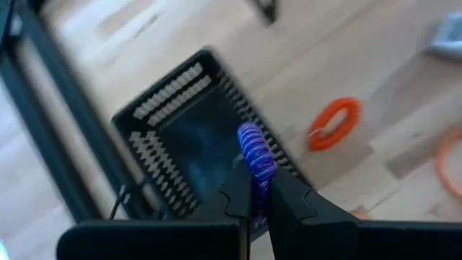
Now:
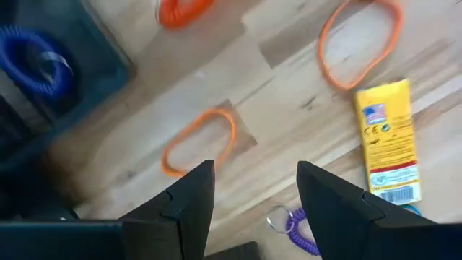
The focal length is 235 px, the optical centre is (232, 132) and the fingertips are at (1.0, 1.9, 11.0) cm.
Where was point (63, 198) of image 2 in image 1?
out of view
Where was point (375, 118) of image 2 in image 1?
out of view
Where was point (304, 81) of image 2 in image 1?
[428, 191]
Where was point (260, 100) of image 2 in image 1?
[390, 205]
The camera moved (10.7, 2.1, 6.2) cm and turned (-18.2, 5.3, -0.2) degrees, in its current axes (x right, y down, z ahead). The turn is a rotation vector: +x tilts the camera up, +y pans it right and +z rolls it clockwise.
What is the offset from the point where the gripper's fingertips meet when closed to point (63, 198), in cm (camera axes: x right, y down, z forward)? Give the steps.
In image 1: out of view, so can't triangulate
Estimated depth: about 20.3 cm
Right of the camera: about -14.8 cm
Down from the camera: about 5.9 cm
From the fingertips = (right, down, depth) - fingertips = (-14.8, 5.9, 20.3) - (1.0, 1.9, 11.0) = (-15.8, 4.0, 9.3) cm
If I closed now, would that point be between the fingertips? no
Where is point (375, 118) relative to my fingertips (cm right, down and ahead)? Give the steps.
In image 1: out of view, so can't triangulate
Estimated depth: about 16.5 cm
Right of the camera: about 10.2 cm
Down from the camera: about -1.0 cm
From the fingertips = (right, down, depth) - fingertips = (10.2, -1.0, 16.5) - (1.0, 1.9, 11.0) = (9.2, -2.9, 5.5) cm
If I closed now, would that point be between the fingertips? no
